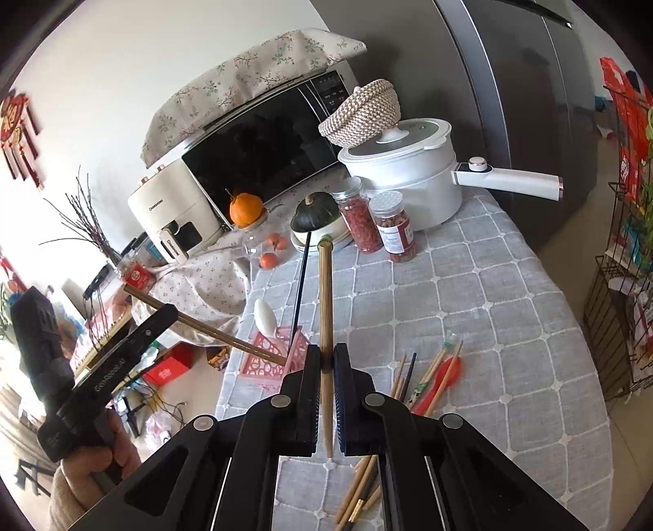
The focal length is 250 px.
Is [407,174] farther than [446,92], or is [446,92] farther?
[446,92]

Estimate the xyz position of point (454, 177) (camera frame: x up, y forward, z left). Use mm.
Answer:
(198, 381, -228)

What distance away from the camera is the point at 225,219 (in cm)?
60.6

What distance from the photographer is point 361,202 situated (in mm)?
424

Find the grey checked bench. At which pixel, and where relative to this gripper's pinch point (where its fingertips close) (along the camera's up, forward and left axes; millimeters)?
[469,311], offset (3, 188, -200)

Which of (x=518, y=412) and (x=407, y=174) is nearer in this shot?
(x=518, y=412)

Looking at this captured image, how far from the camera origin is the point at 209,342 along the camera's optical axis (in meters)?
0.767

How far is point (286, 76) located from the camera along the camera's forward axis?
0.420 metres

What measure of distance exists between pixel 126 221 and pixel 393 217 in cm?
101.3

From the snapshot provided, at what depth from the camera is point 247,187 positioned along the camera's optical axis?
582 mm

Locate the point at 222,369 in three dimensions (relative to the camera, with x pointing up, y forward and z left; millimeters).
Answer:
(-289, 800, 374)

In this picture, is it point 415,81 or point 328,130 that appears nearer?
point 328,130

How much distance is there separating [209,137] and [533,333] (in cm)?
72.3

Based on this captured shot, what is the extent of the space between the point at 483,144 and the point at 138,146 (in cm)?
108.8

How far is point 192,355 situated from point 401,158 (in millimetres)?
1160

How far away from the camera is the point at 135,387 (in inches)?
36.28

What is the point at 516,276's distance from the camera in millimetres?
306

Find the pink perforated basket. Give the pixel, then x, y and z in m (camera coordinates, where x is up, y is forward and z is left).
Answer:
[261, 369], at (-0.113, 0.325, 0.092)

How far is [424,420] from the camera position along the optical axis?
0.228ft
